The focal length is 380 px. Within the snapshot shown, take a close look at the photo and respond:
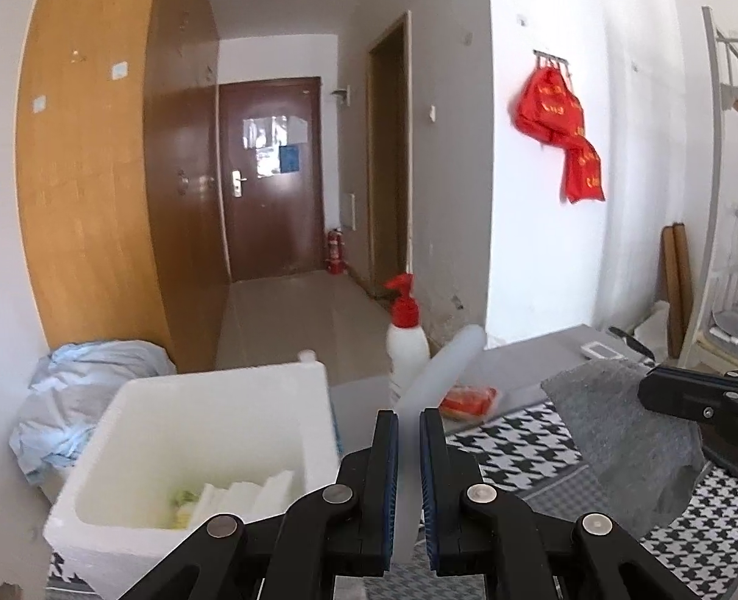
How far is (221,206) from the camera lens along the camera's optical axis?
3.46m

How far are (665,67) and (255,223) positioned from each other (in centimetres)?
369.1

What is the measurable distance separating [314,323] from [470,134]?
170.1 centimetres

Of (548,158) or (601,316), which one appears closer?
(548,158)

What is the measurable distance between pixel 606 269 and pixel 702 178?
1.06 m

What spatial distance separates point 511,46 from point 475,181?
24.19 inches

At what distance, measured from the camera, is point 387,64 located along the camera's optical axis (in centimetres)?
239.4

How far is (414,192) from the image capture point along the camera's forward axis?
6.759ft

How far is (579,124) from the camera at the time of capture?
1.23 meters

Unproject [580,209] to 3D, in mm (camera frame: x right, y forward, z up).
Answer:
(966, 1508, 437)

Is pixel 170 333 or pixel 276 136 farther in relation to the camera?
pixel 276 136

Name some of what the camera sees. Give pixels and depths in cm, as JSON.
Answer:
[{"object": "grey cloth", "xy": [630, 436], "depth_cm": 13.8}, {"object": "thin white foam sheet", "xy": [441, 381], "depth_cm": 13.8}, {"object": "open white foam box", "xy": [118, 485], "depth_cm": 19.3}]

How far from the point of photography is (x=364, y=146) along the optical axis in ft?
9.12

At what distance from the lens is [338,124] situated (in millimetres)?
3500

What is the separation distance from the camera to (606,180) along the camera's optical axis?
150.4 centimetres

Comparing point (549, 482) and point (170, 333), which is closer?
point (549, 482)

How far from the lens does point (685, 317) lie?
1.78 m

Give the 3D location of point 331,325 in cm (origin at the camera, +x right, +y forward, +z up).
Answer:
(-26.5, 262.1, -18.0)
